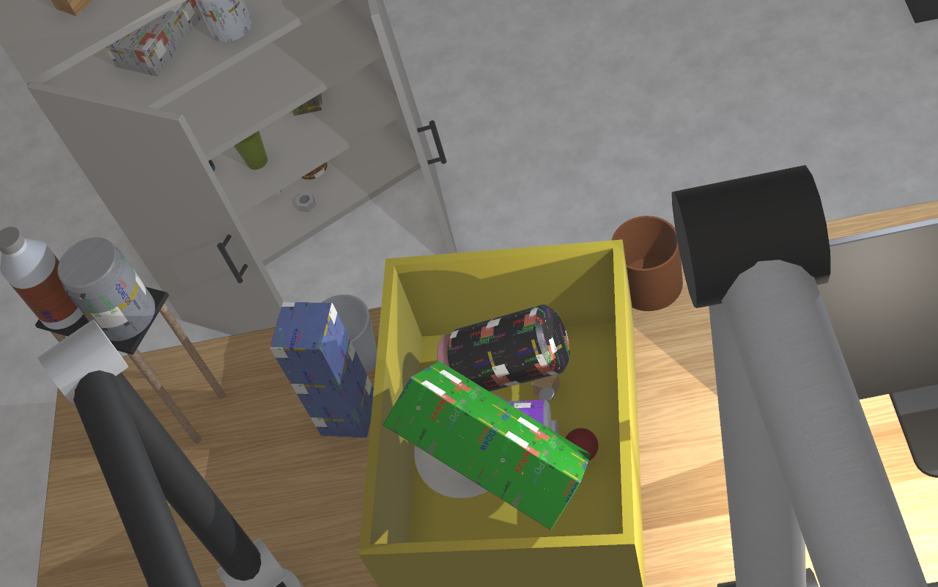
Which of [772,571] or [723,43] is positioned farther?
[723,43]

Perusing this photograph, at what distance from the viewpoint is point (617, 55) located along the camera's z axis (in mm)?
2946

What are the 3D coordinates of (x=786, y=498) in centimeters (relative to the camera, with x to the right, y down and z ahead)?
(27.4, 17.7, 109.2)

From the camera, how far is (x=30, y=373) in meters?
2.730

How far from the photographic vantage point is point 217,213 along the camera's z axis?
7.377 ft

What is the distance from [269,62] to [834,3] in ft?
4.272

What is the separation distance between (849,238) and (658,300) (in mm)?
468

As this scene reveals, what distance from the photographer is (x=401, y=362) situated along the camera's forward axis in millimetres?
1601

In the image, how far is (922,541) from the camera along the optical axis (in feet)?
4.760

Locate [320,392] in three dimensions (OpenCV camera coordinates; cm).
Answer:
(-18.5, 12.4, 157.7)

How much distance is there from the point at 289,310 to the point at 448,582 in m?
0.374

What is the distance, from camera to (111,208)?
240.9cm

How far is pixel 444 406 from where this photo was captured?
1311 mm

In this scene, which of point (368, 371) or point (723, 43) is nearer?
point (368, 371)

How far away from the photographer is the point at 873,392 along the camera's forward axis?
1.471 m

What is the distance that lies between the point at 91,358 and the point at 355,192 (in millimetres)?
1688

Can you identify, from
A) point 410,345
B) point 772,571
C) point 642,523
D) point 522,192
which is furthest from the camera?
point 522,192
